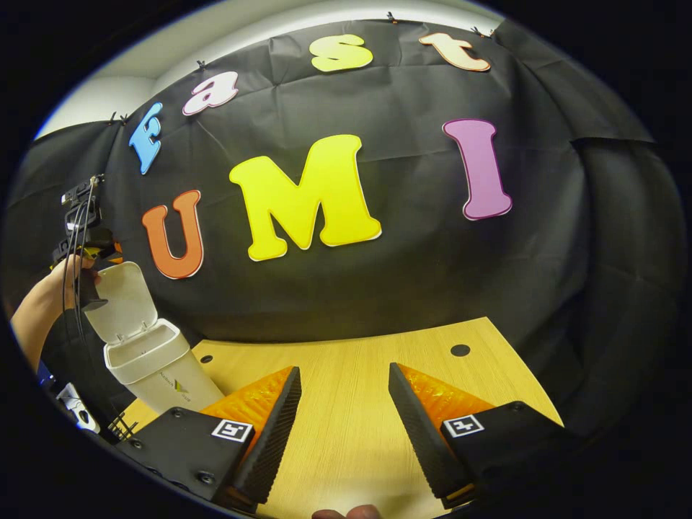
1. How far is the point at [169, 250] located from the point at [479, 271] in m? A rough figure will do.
0.98
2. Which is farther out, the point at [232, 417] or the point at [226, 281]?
point at [226, 281]
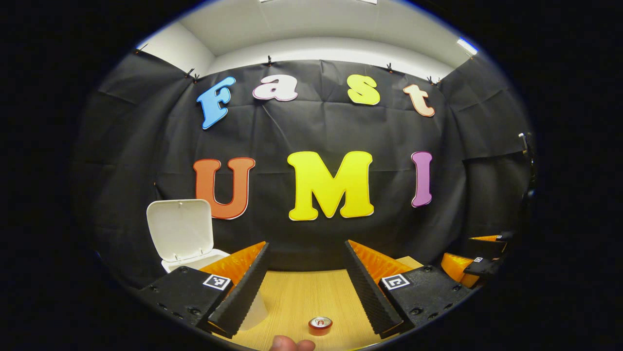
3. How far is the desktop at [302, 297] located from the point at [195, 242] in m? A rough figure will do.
0.44
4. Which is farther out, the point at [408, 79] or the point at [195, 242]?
point at [408, 79]
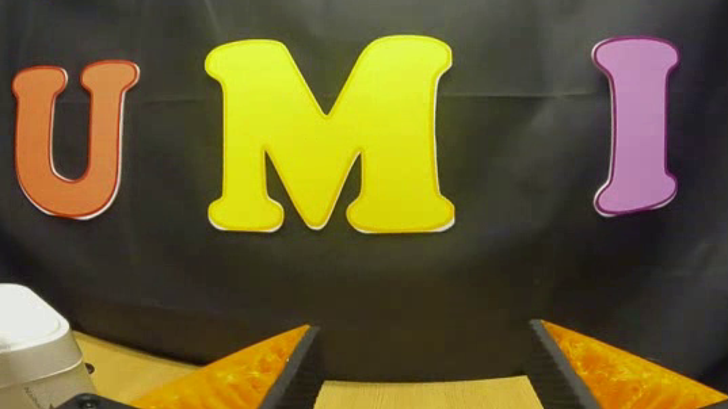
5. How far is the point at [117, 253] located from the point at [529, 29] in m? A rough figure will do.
0.77
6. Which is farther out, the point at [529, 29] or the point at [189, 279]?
point at [189, 279]
